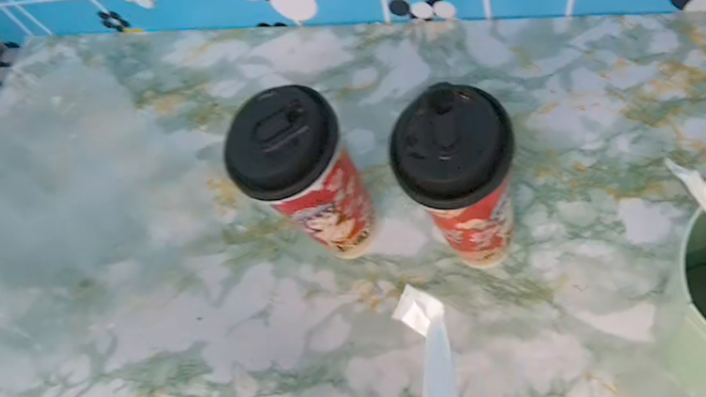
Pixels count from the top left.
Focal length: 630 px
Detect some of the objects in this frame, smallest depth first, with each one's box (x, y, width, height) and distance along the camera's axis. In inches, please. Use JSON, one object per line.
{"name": "red paper coffee cup", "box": [391, 84, 124, 183], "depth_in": 16.6}
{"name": "red paper coffee cup", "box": [224, 85, 151, 172], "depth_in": 17.8}

